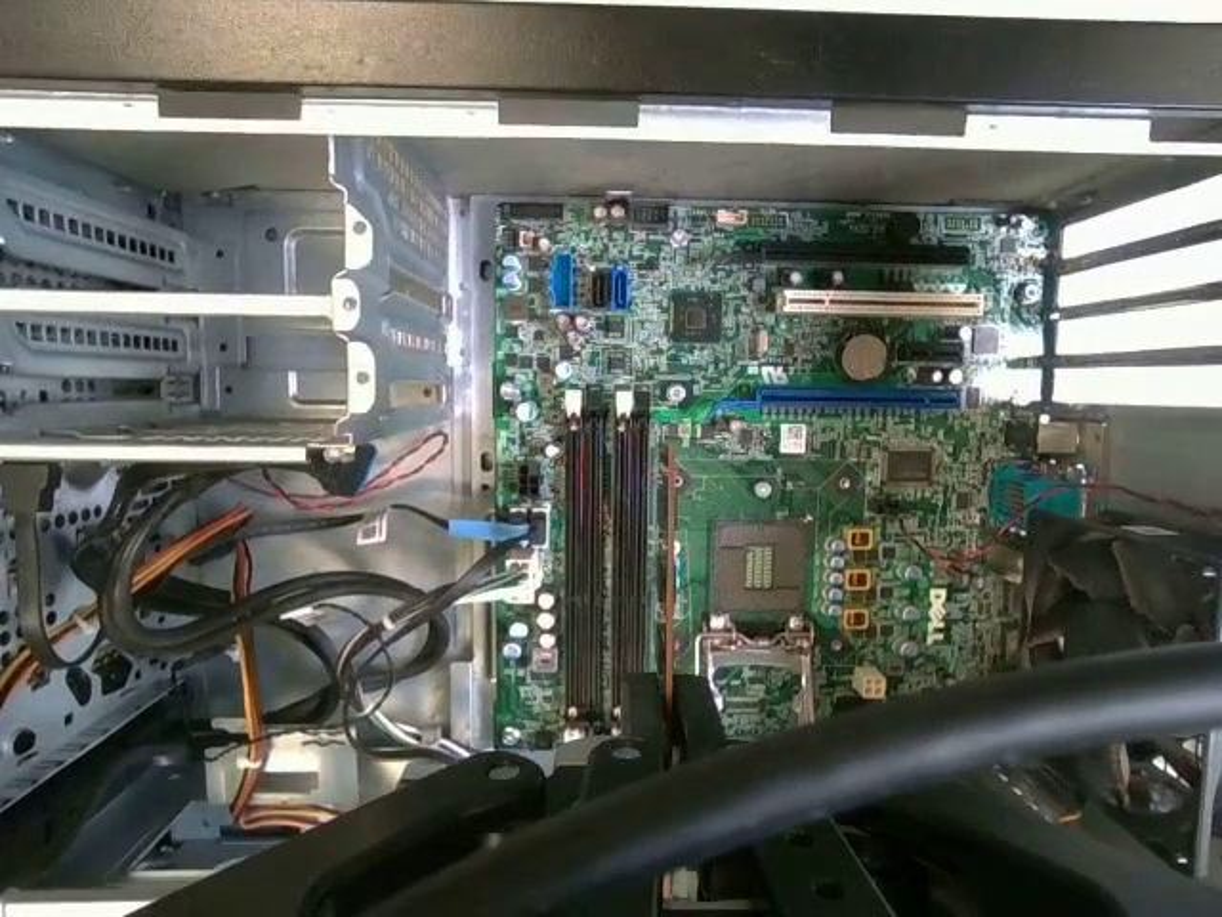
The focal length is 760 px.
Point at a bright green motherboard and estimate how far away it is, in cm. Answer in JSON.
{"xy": [722, 339], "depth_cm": 33.1}
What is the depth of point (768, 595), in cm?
34.3
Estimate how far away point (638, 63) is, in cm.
16.7
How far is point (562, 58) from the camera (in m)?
0.166
